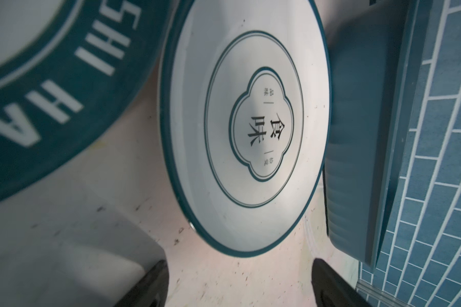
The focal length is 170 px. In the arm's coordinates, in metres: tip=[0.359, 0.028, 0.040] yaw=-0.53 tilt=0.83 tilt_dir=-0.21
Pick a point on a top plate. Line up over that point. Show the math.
Top plate: pixel (244, 94)
Where the gripper would land: (206, 243)
Error right in the picture ≈ 0.034 m
Error up in the picture ≈ 0.090 m
Picture right, in the arm's axes = (cos(yaw), sin(yaw)) = (cos(-0.53), sin(-0.53)) = (0.863, -0.506)
Picture up, in the arm's axes = (-sin(yaw), cos(yaw)) = (0.506, 0.863)
Move = error right × picture right + error up × picture up = 0.034 × (0.863, -0.506) + 0.090 × (0.506, 0.863) = (0.075, 0.060) m
Target = tip + move = (0.359, 0.028) + (0.075, 0.060) = (0.434, 0.088) m
Distance to move = √(0.075² + 0.060²) = 0.096 m
Already lined up (within 0.02 m)? 0.096 ≥ 0.02, so no
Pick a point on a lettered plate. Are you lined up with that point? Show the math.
Lettered plate: pixel (79, 49)
Where the gripper would land: (206, 243)
Error right in the picture ≈ -0.049 m
Error up in the picture ≈ 0.093 m
Picture right, in the arm's axes = (cos(yaw), sin(yaw)) = (cos(-0.53), sin(-0.53)) = (0.863, -0.506)
Picture up, in the arm's axes = (-sin(yaw), cos(yaw)) = (0.506, 0.863)
Move = error right × picture right + error up × picture up = -0.049 × (0.863, -0.506) + 0.093 × (0.506, 0.863) = (0.005, 0.105) m
Target = tip + move = (0.359, 0.028) + (0.005, 0.105) = (0.364, 0.133) m
Distance to move = √(0.005² + 0.105²) = 0.105 m
Lined up (within 0.02 m)? 0.105 ≥ 0.02, so no
